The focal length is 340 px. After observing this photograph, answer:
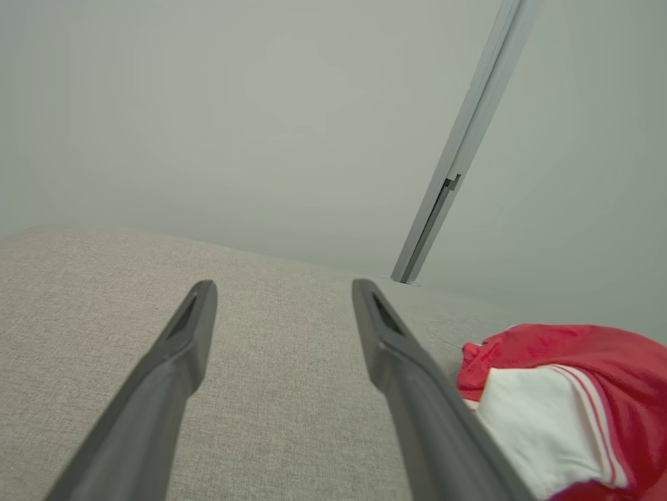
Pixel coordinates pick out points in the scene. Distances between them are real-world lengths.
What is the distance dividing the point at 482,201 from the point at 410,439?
78.7 centimetres

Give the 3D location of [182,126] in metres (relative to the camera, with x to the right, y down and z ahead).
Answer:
(-0.290, -0.239, 0.634)

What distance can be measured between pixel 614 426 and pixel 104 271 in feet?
1.363

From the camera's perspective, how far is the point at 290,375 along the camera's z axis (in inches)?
10.34

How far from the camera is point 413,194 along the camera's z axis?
74.7 centimetres

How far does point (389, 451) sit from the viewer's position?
0.754 ft

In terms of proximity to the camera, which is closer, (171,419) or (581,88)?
(171,419)

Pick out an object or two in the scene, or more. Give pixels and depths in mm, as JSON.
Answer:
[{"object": "garment", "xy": [597, 403], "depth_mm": 196}]

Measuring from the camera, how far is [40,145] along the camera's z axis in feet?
2.005

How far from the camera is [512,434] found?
18.9 cm

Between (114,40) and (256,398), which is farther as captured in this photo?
(114,40)

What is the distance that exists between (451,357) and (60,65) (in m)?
0.786

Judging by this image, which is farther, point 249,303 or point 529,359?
point 249,303

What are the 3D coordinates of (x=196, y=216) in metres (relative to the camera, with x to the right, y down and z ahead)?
(-0.295, -0.074, 0.709)

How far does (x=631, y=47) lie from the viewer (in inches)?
26.69

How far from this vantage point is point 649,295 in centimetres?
91.9

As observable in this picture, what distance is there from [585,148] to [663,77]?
0.591ft

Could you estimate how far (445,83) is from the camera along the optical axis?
2.180 feet
